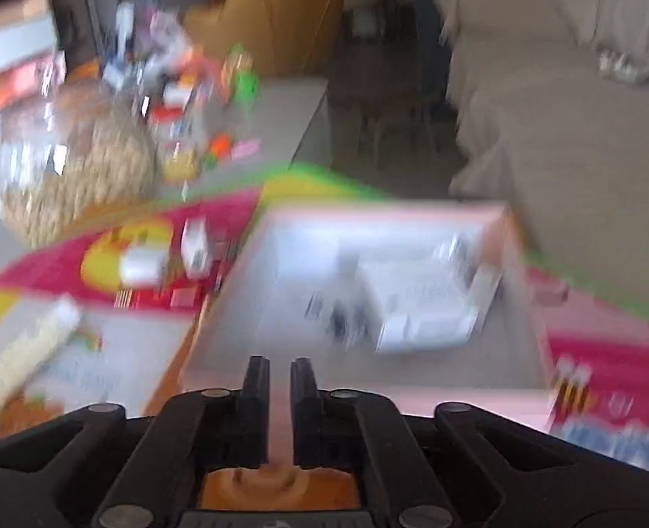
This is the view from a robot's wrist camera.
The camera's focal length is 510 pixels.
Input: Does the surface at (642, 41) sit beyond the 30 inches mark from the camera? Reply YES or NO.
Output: YES
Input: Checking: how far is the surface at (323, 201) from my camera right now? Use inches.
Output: 21.7
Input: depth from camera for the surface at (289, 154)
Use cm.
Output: 101.8
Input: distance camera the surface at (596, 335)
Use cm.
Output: 36.4
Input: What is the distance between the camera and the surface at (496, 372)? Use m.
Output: 0.321
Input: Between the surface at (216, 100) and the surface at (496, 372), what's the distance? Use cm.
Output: 98.0
